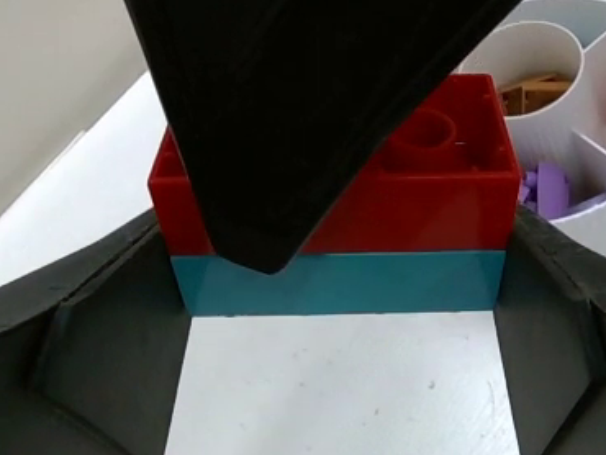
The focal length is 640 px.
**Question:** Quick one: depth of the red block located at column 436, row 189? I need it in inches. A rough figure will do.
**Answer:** 4 inches

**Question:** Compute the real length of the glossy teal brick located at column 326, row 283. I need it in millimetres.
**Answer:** 62 millimetres

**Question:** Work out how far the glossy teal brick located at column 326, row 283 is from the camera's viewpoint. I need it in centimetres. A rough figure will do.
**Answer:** 12 centimetres

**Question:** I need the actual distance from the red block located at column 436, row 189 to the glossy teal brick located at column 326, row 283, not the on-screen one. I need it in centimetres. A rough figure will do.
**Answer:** 3 centimetres

